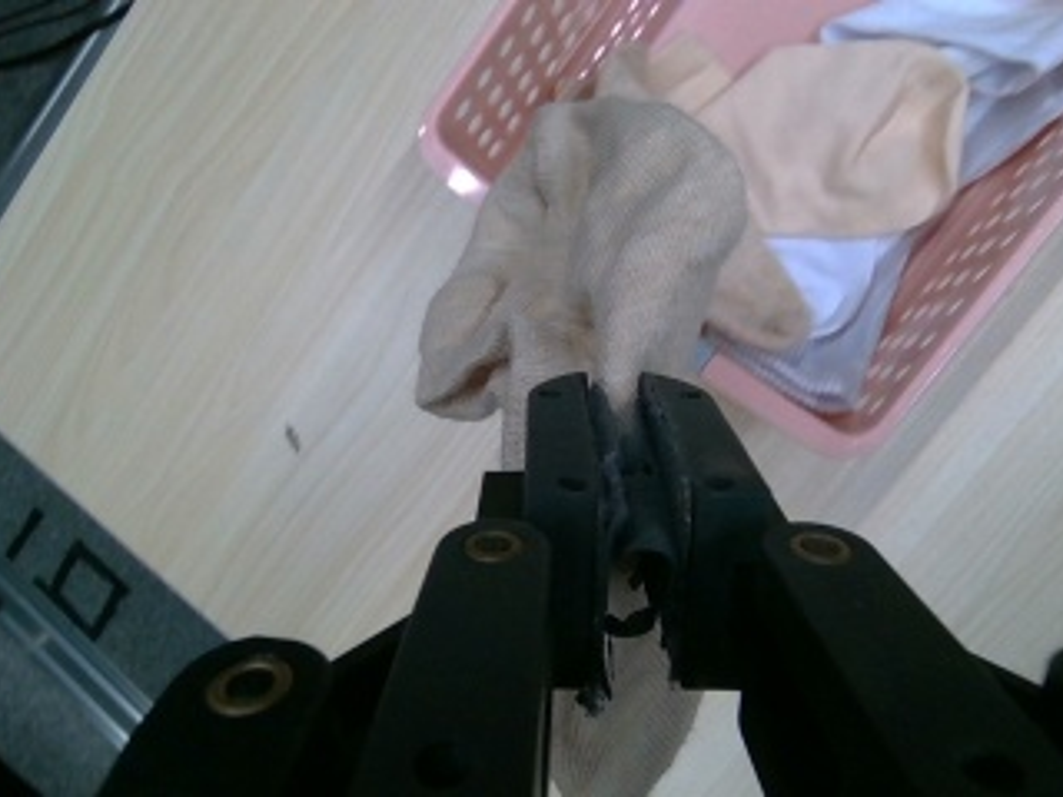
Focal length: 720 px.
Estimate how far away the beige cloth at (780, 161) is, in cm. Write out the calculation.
True size ≈ 8.0 cm
Edges: (780, 48), (780, 234)
Apparent size = 234 - 48 = 186 px
Distance = focal length · true size / apparent size = 720 · 8.0 / 186 = 31.0 cm
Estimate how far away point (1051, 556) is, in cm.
32.4
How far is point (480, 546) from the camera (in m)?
0.075
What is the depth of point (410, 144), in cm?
36.7
